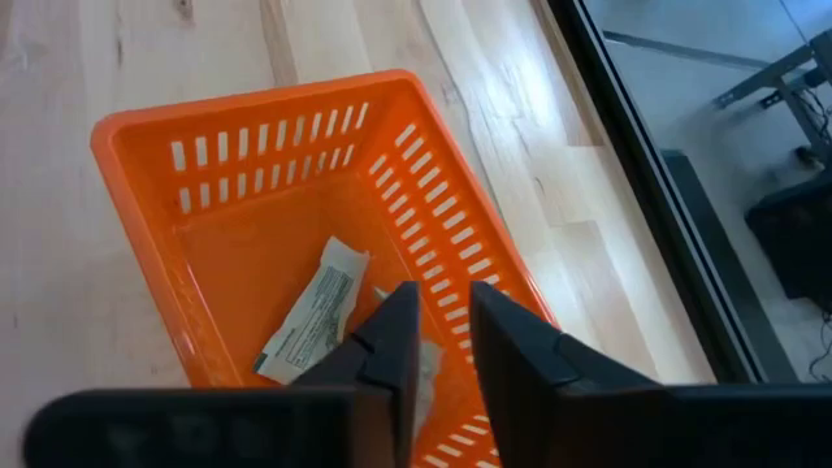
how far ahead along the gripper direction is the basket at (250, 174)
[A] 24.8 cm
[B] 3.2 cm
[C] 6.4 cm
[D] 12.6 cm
C

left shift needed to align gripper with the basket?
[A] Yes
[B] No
A

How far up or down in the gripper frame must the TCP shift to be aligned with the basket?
up 1.9 cm

